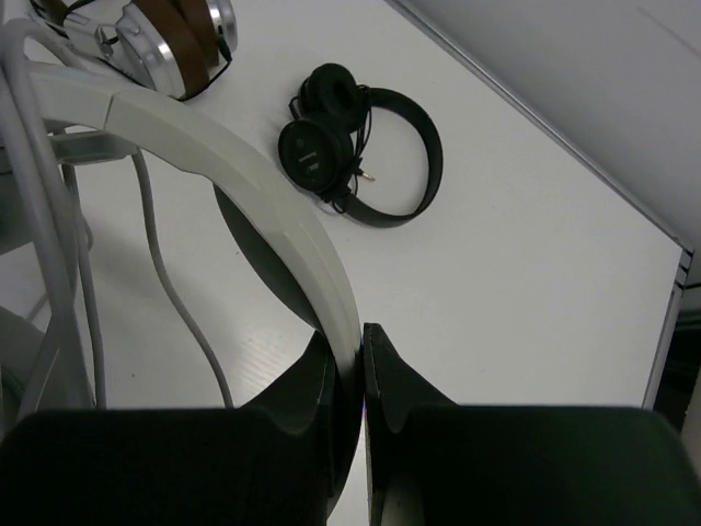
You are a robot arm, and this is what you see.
By my estimate, the point at (286, 366) is 38.5 cm from the camera.
Of the point at (513, 502) and the point at (475, 246), the lower depth value goes to the point at (513, 502).
The estimated depth of the point at (341, 137) from the camera is 38.2 cm.
The 3D distance between the point at (341, 137) and the point at (368, 192) comes to 8.0 cm.
The distance between the camera and the point at (498, 301) comes out to 47.6 cm.
